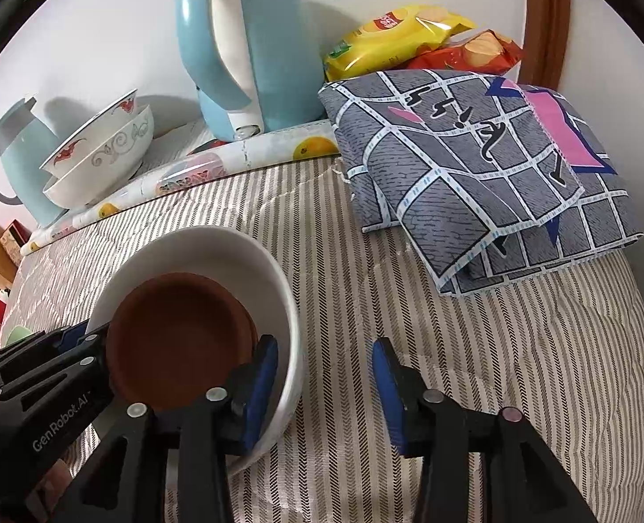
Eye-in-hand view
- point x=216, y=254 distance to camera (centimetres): 13.2
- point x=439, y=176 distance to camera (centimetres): 12.1
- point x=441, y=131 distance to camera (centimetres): 16.5
